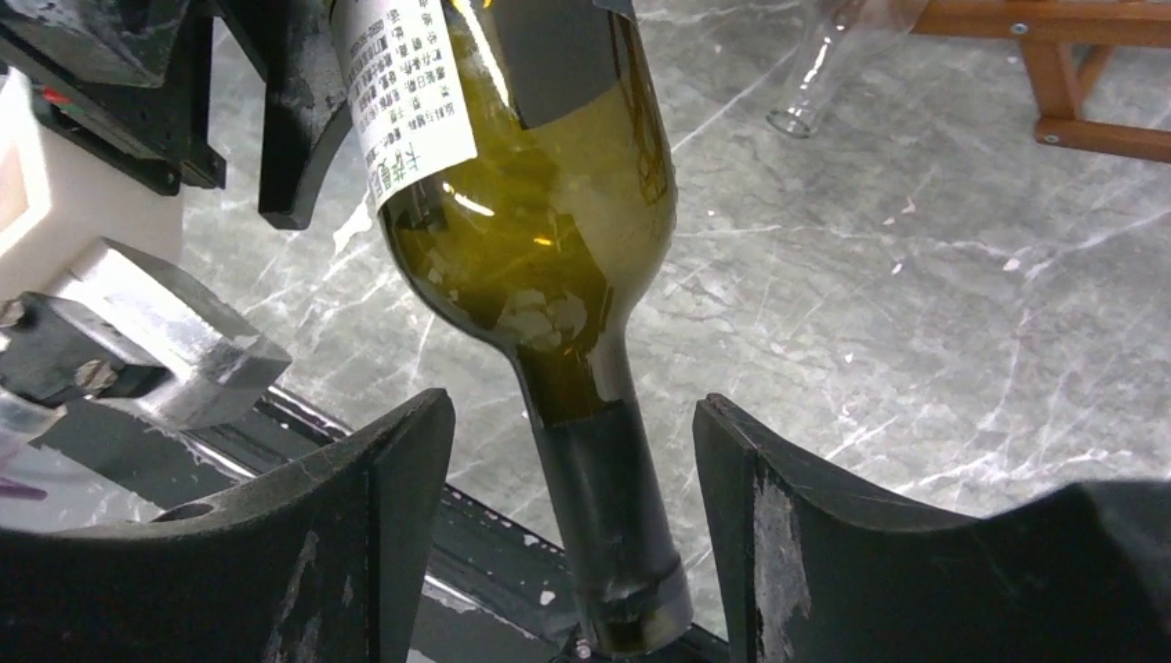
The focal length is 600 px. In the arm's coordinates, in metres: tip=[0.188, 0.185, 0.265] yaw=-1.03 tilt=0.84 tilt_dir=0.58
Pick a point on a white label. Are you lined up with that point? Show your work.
White label: pixel (392, 40)
Where the gripper would land if it went straight down: (573, 403)
Error right in the picture ≈ -0.033 m
Error up in the picture ≈ 0.077 m
Picture right, in the arm's axes = (cos(yaw), sin(yaw)) = (cos(-1.03), sin(-1.03)) = (0.515, -0.857)
Picture up, in the arm's axes = (-sin(yaw), cos(yaw)) = (0.857, 0.515)
Move = error right × picture right + error up × picture up = -0.033 × (0.515, -0.857) + 0.077 × (0.857, 0.515) = (0.049, 0.068) m
Target = tip + move = (0.188, 0.185) + (0.049, 0.068) = (0.237, 0.253) m
Length of the move = √(0.049² + 0.068²) = 0.084 m
Lined up (within 0.02 m)? 0.084 ≥ 0.02, so no
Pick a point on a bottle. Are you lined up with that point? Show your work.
Bottle: pixel (526, 194)
Where the gripper would land if it went straight down: (573, 403)
Error right in the picture ≈ -0.007 m
Error up in the picture ≈ 0.046 m
Picture right, in the arm's axes = (cos(yaw), sin(yaw)) = (cos(-1.03), sin(-1.03)) = (0.515, -0.857)
Picture up, in the arm's axes = (-sin(yaw), cos(yaw)) = (0.857, 0.515)
Move = error right × picture right + error up × picture up = -0.007 × (0.515, -0.857) + 0.046 × (0.857, 0.515) = (0.036, 0.030) m
Target = tip + move = (0.188, 0.185) + (0.036, 0.030) = (0.224, 0.215) m
Length of the move = √(0.036² + 0.030²) = 0.047 m
Lined up (within 0.02 m)? 0.047 ≥ 0.02, so no
